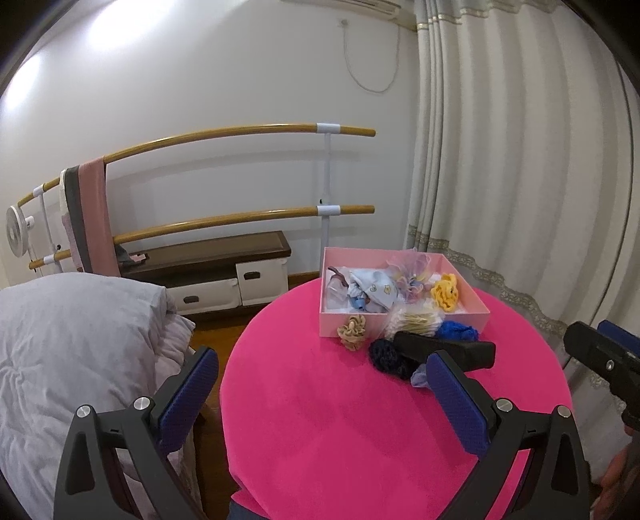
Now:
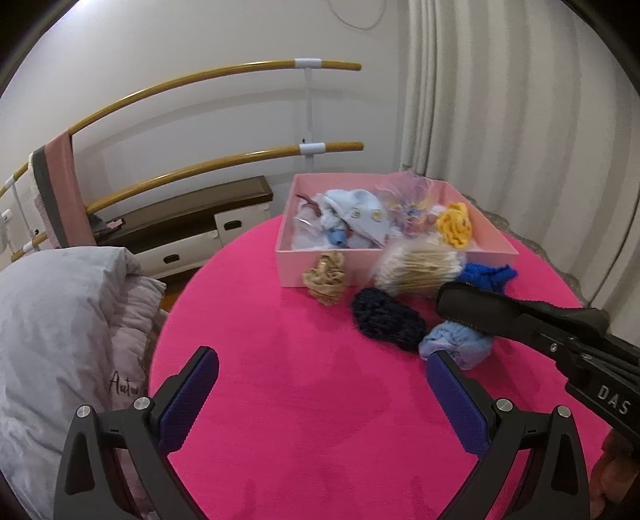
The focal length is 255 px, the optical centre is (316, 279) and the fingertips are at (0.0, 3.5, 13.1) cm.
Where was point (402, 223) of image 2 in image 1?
[405, 292]
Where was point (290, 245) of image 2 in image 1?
[324, 307]
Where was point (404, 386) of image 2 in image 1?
[403, 408]
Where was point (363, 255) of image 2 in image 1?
[377, 317]
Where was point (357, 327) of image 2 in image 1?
[372, 364]
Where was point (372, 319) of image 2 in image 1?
[381, 359]
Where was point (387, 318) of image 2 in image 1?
[391, 358]
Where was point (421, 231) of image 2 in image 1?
[419, 298]
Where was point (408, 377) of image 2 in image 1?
[405, 401]
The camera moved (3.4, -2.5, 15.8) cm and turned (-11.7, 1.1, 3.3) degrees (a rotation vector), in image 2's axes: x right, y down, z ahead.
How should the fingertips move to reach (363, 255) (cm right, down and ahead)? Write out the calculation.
Match in image 1: (377, 317)
Lens distortion: small
Corrected for the turn = (377, 317) rotated by (11.7, -1.1, -3.3) degrees = (372, 261)
Shift in x = 372 − 363 = 9 px, too small to triangulate
Estimated depth ≈ 25.2 cm
Right of the camera = (x − centre x) × depth / focal length = (363 − 316) × 25.2 / 255 = 4.6 cm
Down from the camera = (y − centre y) × depth / focal length = (255 − 279) × 25.2 / 255 = -2.4 cm
From the fingertips = (right, down, depth) − fingertips = (4.6, -2.4, 25.2) − (0.0, 3.5, 13.1) = (4.6, -5.9, 12.1) cm
Between the fingers? no
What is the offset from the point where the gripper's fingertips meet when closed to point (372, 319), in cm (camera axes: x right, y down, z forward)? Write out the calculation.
Match in image 1: (381, 359)
Lens distortion: too large to triangulate
Estimated depth ≈ 22.7 cm
Right of the camera = (x − centre x) × depth / focal length = (372 − 316) × 22.7 / 255 = 5.0 cm
Down from the camera = (y − centre y) × depth / focal length = (319 − 279) × 22.7 / 255 = 3.6 cm
From the fingertips = (right, down, depth) − fingertips = (5.0, 3.6, 22.7) − (0.0, 3.5, 13.1) = (5.0, 0.1, 9.6) cm
Between the fingers? no
